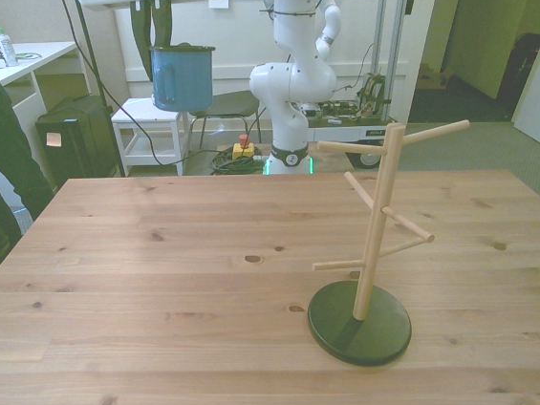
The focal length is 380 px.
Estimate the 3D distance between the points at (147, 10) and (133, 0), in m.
0.022
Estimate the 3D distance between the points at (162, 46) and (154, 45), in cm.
1.3
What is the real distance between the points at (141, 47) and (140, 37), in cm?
1.2
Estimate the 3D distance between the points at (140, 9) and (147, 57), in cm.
6.1
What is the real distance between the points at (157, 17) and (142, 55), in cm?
5.2
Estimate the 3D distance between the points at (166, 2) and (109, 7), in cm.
9.5
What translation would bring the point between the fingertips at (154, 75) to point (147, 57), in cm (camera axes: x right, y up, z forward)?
-0.6, 1.9, -1.5
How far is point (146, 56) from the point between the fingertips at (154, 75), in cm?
2.6
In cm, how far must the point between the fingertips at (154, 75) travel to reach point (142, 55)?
2.9
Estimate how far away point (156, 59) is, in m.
0.502
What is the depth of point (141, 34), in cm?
49.9
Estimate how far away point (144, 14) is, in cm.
49.2
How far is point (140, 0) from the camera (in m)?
0.499
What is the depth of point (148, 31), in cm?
50.1
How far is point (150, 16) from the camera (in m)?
0.491
